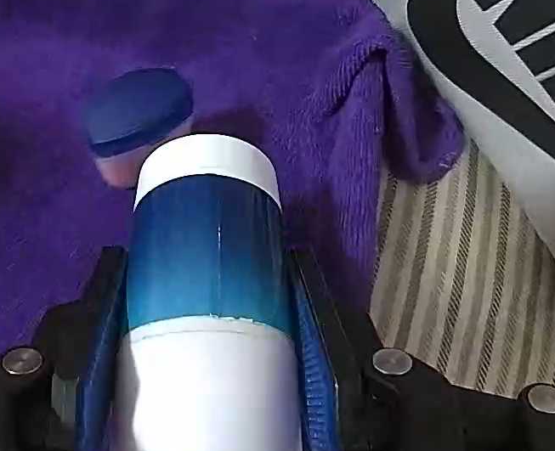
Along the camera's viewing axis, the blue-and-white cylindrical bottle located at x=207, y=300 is 9.0 cm out.
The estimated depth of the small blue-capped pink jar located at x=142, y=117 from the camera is 14.8 cm.
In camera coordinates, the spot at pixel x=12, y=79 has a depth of 18.5 cm.
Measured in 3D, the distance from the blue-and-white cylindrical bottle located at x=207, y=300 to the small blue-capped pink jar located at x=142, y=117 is 7.8 cm.
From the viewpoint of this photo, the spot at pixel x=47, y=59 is 19.0 cm away.
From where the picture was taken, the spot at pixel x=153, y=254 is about 9.7 cm away.
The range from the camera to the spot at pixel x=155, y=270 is 9.5 cm.
